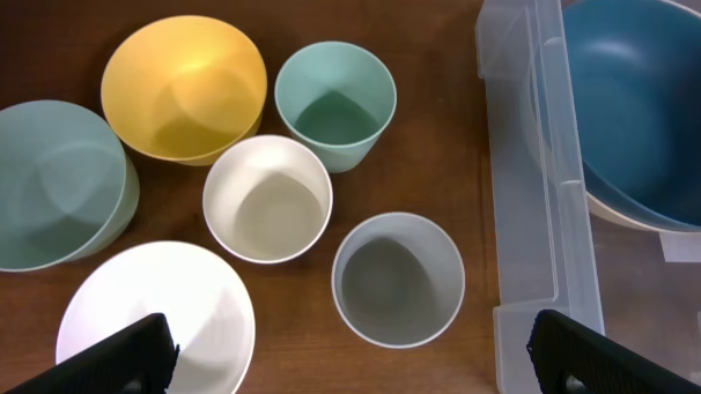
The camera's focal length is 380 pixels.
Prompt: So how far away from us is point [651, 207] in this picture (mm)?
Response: Roughly 308 mm

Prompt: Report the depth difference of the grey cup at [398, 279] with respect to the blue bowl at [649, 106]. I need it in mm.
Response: Roughly -48 mm

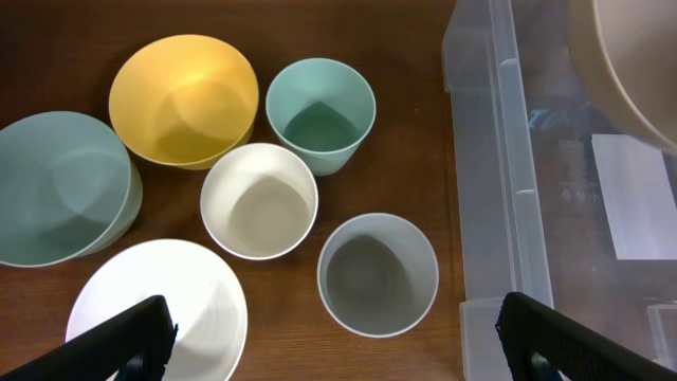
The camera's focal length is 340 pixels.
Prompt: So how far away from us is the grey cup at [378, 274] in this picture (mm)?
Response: Roughly 293 mm

